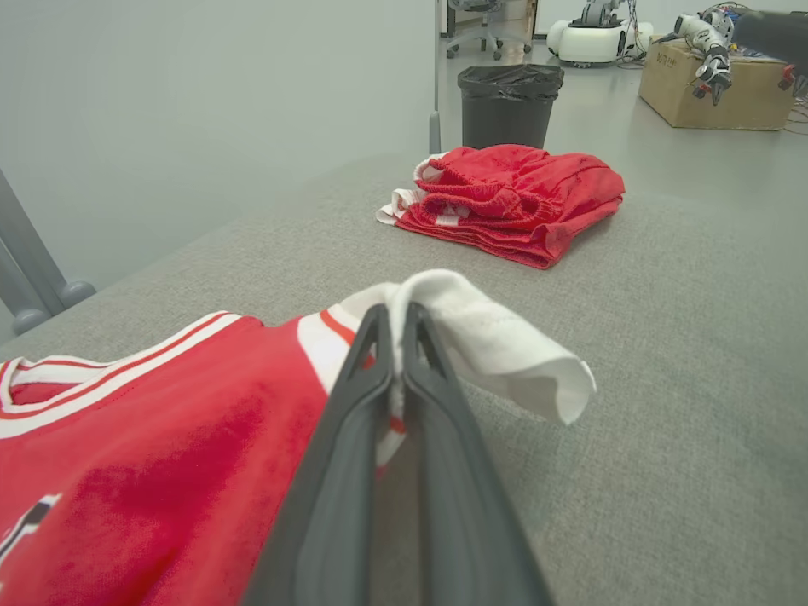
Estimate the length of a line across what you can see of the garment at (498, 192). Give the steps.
True size ~ 15.0 cm
Edge pixels: (416, 168), (597, 221)
Size in pixels = sqrt((597 - 416)**2 + (221 - 168)**2) = 189 px
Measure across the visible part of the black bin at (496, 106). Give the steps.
True size ~ 23.5 cm
Edge pixels: (462, 106), (551, 106)
Size in pixels = 551 - 462 = 89 px
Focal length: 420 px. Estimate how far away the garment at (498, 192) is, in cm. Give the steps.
Distance = focal length * true size / size in pixels = 420 * 15.0 / 189 = 33.3 cm
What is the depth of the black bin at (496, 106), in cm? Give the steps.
Distance = focal length * true size / size in pixels = 420 * 23.5 / 89 = 110.9 cm
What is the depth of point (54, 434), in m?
0.188
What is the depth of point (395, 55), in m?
0.965
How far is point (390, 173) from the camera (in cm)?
48.5
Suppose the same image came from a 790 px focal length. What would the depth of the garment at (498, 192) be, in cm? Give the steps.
Distance = focal length * true size / size in pixels = 790 * 15.0 / 189 = 62.7 cm
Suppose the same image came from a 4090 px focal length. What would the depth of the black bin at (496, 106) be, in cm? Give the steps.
Distance = focal length * true size / size in pixels = 4090 * 23.5 / 89 = 1079.9 cm
